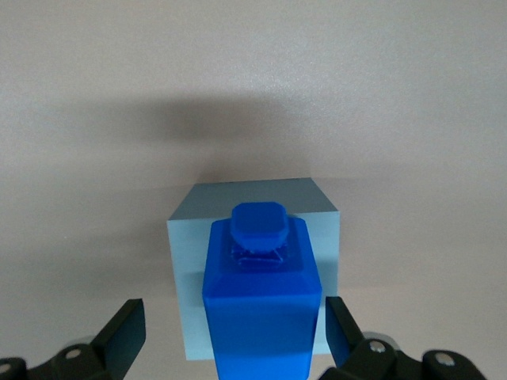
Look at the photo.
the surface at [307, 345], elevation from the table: 12.2 centimetres
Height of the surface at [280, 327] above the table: 12.6 centimetres
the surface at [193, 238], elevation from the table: 7.9 centimetres
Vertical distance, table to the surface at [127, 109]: 0.0 centimetres
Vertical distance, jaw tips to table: 9.4 centimetres
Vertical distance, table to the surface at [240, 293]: 12.9 centimetres
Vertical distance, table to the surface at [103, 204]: 0.0 centimetres
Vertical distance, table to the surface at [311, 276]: 12.6 centimetres
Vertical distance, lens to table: 23.2 centimetres
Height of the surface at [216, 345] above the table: 12.2 centimetres
